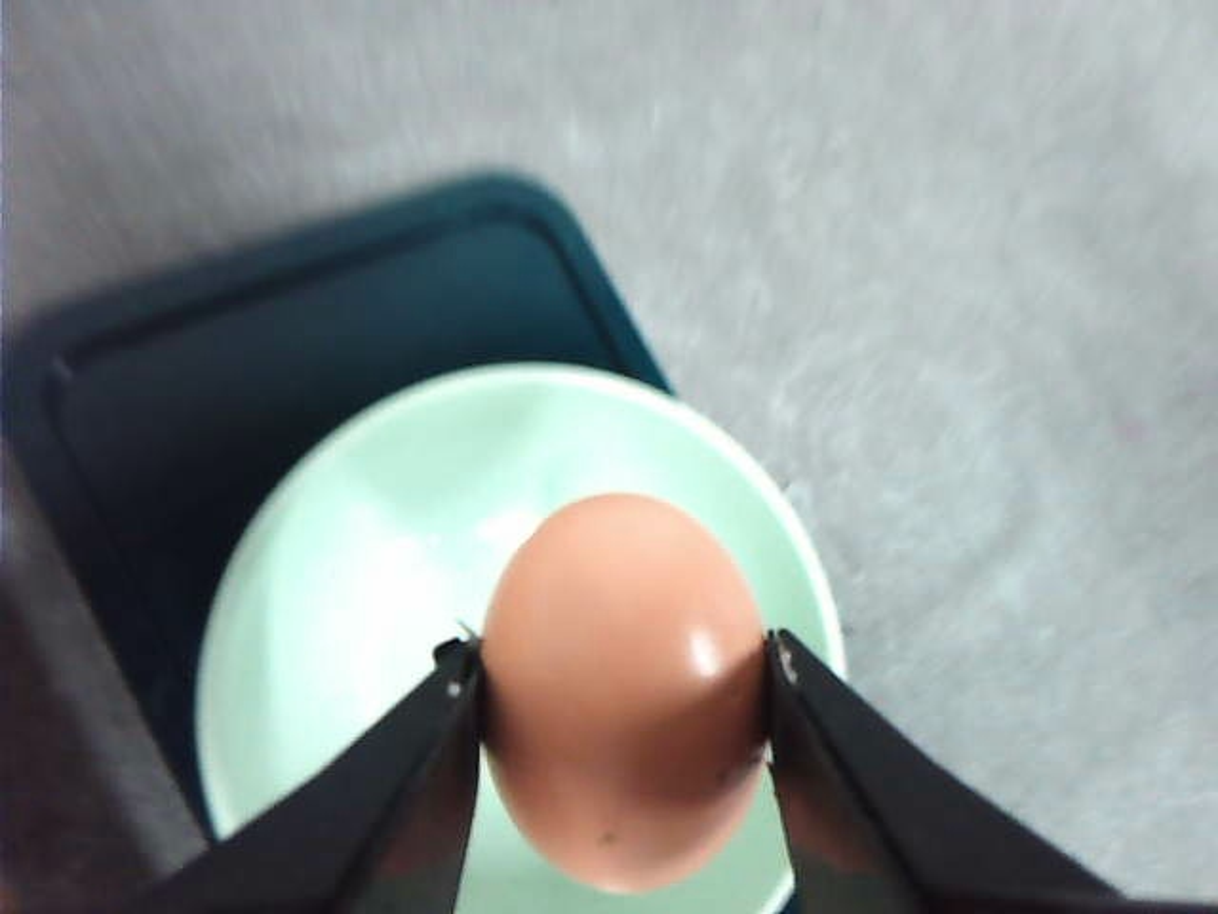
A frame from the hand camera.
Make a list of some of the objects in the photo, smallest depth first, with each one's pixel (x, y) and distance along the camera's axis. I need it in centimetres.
1. light green plate: [398, 528], 21.5 cm
2. dark tray: [149, 423], 22.1 cm

